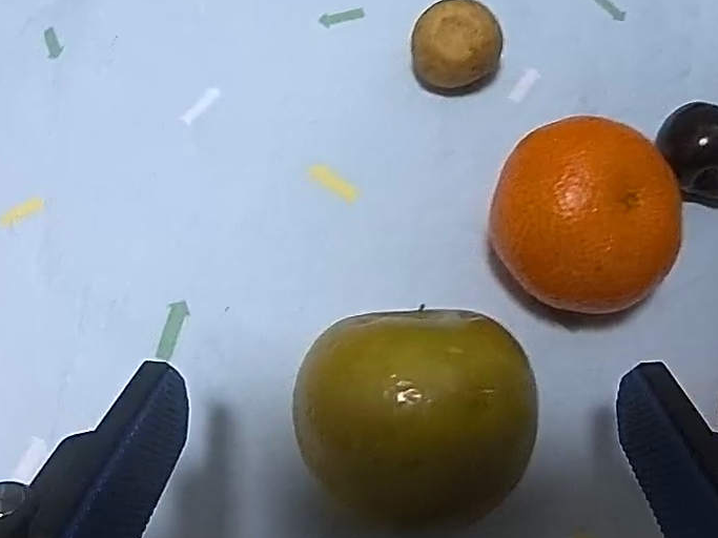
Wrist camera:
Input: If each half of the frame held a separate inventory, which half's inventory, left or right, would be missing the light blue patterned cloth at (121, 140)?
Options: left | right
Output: right
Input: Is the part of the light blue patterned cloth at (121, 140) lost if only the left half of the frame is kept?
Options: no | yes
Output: no
